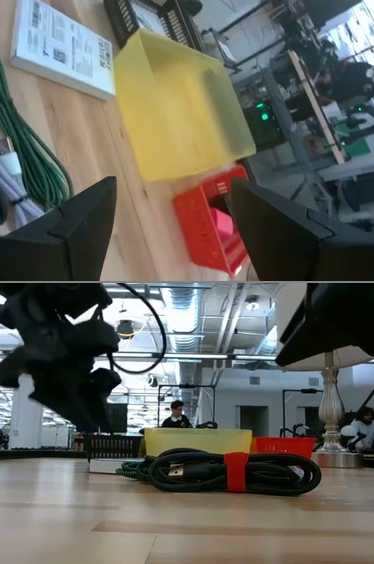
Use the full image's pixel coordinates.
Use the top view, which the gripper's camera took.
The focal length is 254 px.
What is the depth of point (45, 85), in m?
0.257
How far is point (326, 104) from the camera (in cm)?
245.6
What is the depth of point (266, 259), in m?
0.079
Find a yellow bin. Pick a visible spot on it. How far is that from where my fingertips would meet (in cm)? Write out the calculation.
Where the fingertips would meet: at (175, 184), depth ≈ 10.9 cm
Yellow bin: at (181, 117), depth ≈ 43.7 cm
Forward = object depth − fingertip depth = 43.7 − 10.9 = 32.8 cm
Right of the fingertips ≈ 4.2 cm
Down from the fingertips ≈ -6.0 cm
Straight-line distance = √(forward² + right² + down²) = √(32.8² + 4.2² + (-6.0)²) = 33.6 cm
